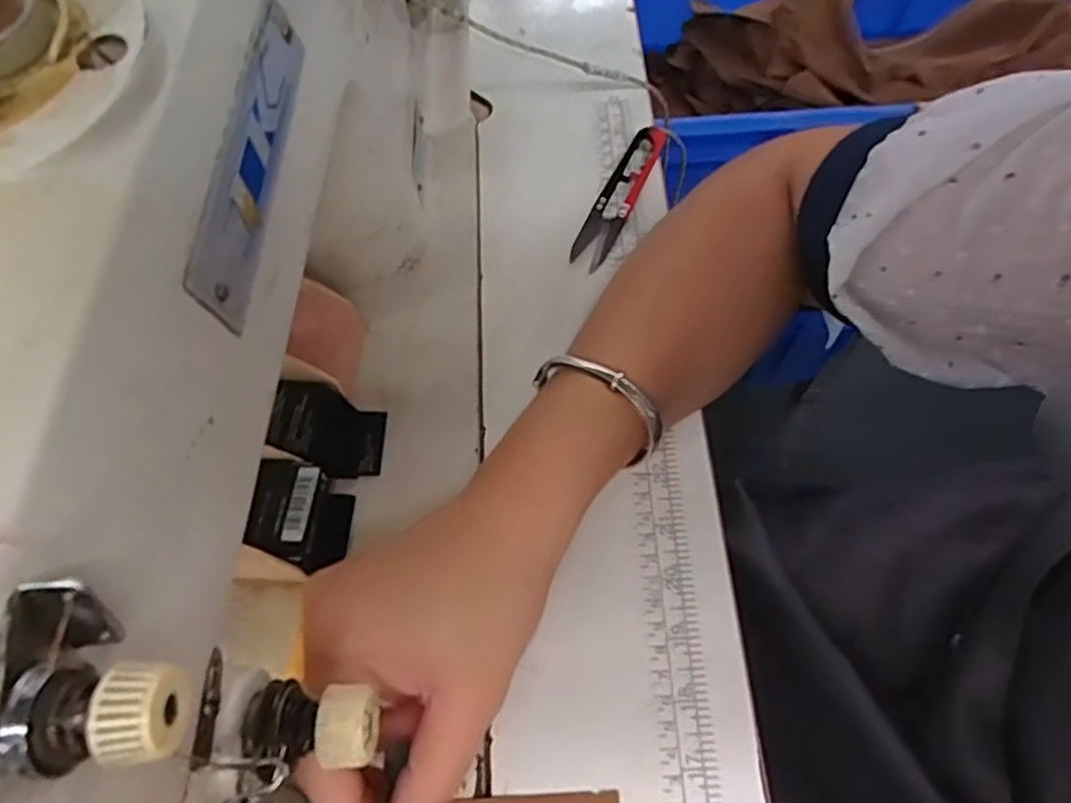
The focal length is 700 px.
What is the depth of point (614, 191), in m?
0.415
